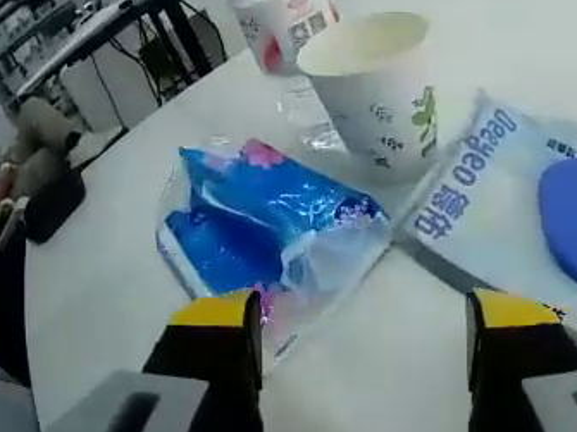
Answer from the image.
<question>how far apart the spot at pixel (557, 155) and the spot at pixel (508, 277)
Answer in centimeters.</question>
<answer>The estimated distance from the spot at pixel (508, 277) to the spot at pixel (557, 155) is 7.6 centimeters.</answer>
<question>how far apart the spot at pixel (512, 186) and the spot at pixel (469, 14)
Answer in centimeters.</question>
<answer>The estimated distance from the spot at pixel (469, 14) to the spot at pixel (512, 186) is 26.0 centimeters.</answer>
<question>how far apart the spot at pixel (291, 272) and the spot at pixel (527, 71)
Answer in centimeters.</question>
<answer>The estimated distance from the spot at pixel (527, 71) to the spot at pixel (291, 272) is 22.7 centimeters.</answer>
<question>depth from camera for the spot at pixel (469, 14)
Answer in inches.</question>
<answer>The estimated depth of the spot at pixel (469, 14) from the camera is 11.9 inches.</answer>
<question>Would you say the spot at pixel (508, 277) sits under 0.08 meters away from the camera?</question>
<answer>No</answer>
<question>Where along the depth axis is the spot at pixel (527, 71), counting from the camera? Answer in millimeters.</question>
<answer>The distance from the camera to the spot at pixel (527, 71) is 212 millimeters.</answer>
